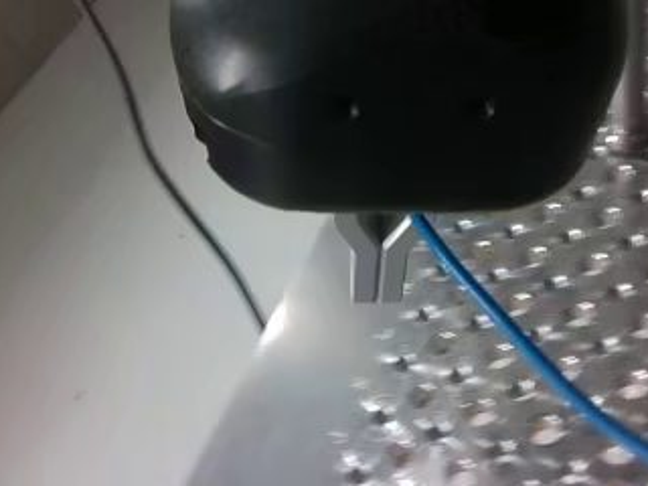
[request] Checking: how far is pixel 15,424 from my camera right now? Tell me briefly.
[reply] Pixel 15,424 lies at roughly 125 centimetres from the camera.
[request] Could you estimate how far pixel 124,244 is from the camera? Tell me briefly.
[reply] Pixel 124,244 sits 146 centimetres from the camera.
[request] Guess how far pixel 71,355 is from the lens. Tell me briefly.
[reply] Relative to the camera, pixel 71,355 sits at a depth of 131 centimetres.
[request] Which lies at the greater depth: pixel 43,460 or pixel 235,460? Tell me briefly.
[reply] Checking pixel 43,460 against pixel 235,460, the farther from the camera turns out to be pixel 43,460.
